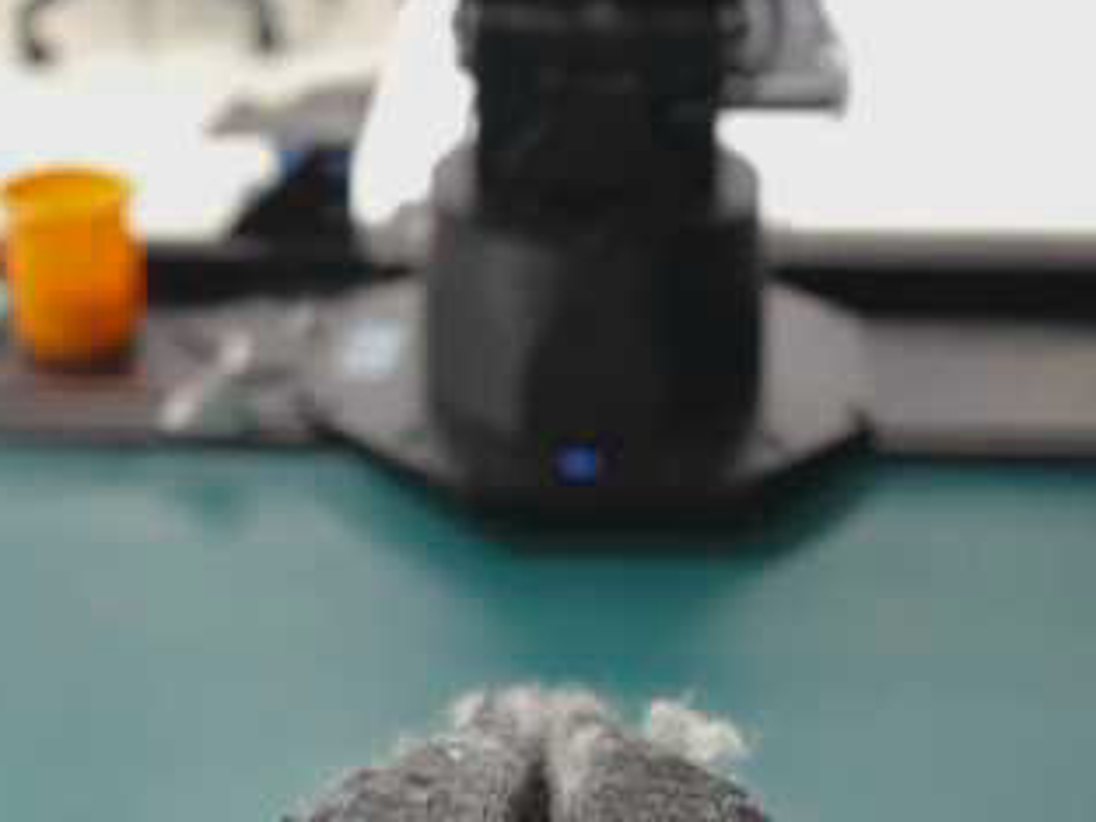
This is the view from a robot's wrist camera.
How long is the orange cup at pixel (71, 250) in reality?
9.1 centimeters or so.
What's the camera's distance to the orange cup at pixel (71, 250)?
I'd estimate 97.5 centimeters.
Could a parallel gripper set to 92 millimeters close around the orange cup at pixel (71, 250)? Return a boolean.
True
